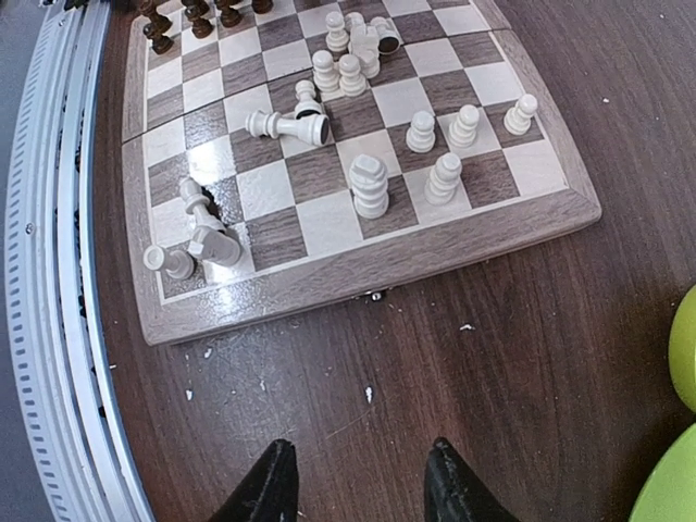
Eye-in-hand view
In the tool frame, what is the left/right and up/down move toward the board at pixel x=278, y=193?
left: 4.4 cm; up: 3.9 cm
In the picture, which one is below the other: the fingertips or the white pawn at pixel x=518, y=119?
the fingertips
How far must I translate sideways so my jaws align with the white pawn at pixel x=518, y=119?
right: 9.2 cm
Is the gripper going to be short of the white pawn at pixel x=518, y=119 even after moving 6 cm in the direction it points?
yep
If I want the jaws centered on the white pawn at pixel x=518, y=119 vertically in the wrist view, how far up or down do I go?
up: 8.5 cm
